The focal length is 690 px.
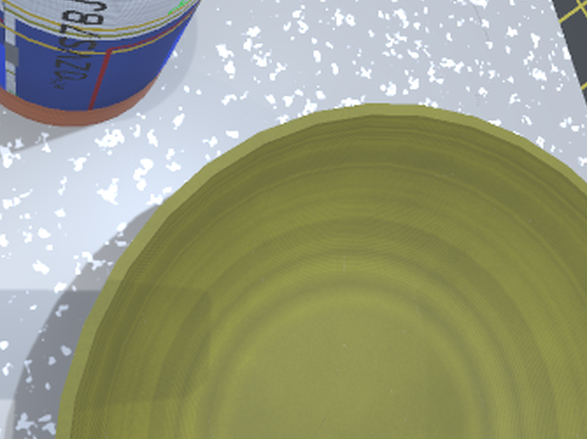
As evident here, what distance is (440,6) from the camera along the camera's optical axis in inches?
9.53

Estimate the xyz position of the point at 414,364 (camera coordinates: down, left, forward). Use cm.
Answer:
(4.5, -3.6, 21.3)

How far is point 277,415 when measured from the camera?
0.193 metres

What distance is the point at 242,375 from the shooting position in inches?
7.53

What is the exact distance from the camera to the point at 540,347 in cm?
21.9

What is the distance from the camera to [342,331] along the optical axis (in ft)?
0.674

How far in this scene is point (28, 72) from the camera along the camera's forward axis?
0.151 m

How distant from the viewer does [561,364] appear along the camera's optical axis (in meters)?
0.218

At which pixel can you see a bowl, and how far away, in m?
[386, 413], 0.207 m

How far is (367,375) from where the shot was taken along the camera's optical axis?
0.206 m

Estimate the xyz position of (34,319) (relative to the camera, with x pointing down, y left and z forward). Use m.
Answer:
(0.027, 0.069, 0.176)
